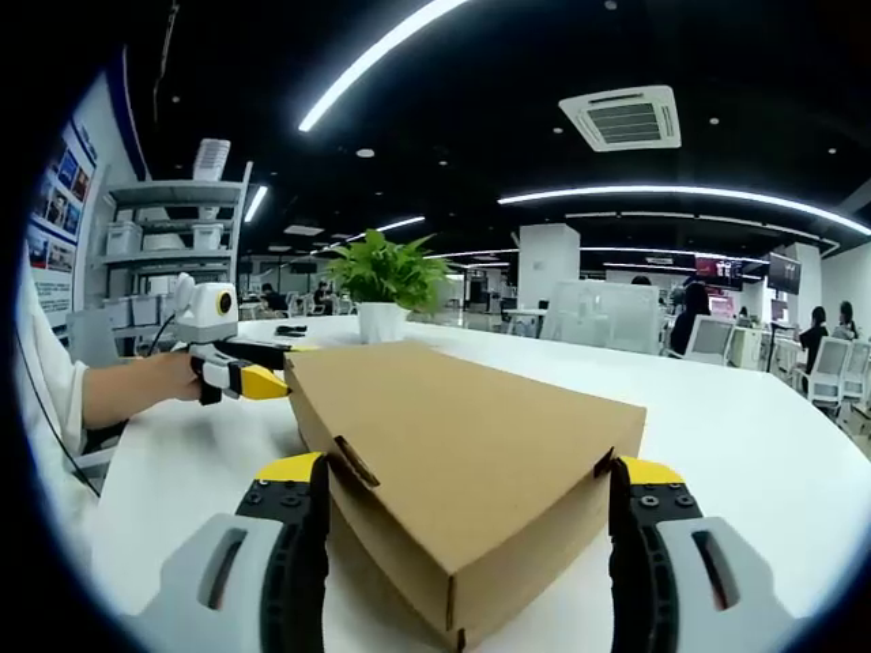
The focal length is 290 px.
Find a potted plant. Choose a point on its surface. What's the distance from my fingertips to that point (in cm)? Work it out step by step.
Where the fingertips would meet: pixel (481, 448), depth ≈ 12.8 cm
Potted plant: pixel (388, 278), depth ≈ 74.6 cm
Ahead = object depth - fingertip depth = 74.6 - 12.8 = 61.8 cm
Right of the fingertips ≈ -19.7 cm
Down from the fingertips ≈ -19.8 cm
Straight-line distance = √(ahead² + right² + down²) = √(61.8² + (-19.7)² + (-19.8)²) = 67.8 cm
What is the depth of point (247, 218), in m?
3.765
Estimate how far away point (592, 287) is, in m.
1.047
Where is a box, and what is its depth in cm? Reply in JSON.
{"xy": [472, 502], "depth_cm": 7.9}
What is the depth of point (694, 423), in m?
0.293
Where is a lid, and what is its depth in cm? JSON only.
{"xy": [470, 448], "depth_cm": 11.3}
